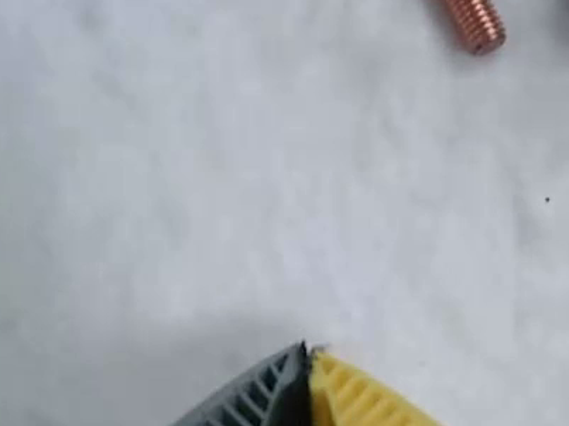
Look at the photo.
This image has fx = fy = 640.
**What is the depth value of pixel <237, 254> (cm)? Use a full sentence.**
Pixel <237, 254> is at a depth of 15.1 cm.

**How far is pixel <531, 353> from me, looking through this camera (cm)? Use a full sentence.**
From where the picture was taken, pixel <531, 353> is about 13.3 cm away.

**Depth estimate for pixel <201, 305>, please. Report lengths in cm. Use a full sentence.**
From the viewpoint of this photo, pixel <201, 305> is 15.0 cm away.

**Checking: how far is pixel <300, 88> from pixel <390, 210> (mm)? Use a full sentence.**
Between pixel <300, 88> and pixel <390, 210>, the distance is 37 mm.

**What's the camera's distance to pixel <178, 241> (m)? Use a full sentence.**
In camera coordinates, pixel <178, 241> has a depth of 0.154 m.

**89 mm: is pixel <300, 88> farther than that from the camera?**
yep

